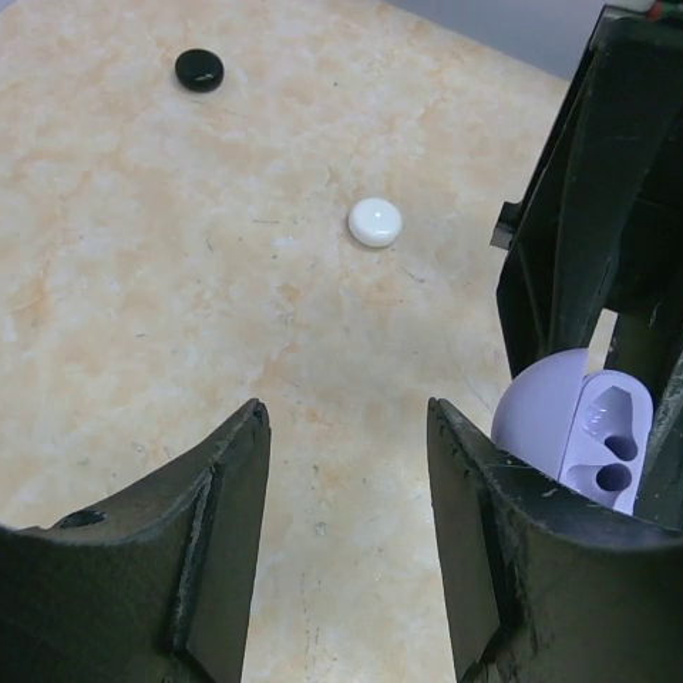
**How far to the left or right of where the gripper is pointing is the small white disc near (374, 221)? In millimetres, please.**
Right: 22 mm.

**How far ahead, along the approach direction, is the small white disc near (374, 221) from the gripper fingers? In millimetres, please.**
Around 326 mm.

